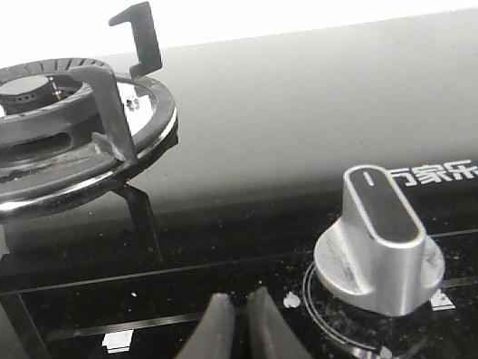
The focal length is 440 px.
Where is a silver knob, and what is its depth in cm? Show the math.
Location: (377, 258)
Edges: (360, 307), (405, 197)
Size in the image = √((405 - 360)² + (307 - 197)²) = 119 px
Real size ≈ 3.8 cm
Distance from the camera = focal length × real size / size in the image = 440 × 3.8 / 119 = 14.1 cm
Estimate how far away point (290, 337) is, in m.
0.08
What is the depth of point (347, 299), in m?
0.14
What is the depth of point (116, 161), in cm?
25.3
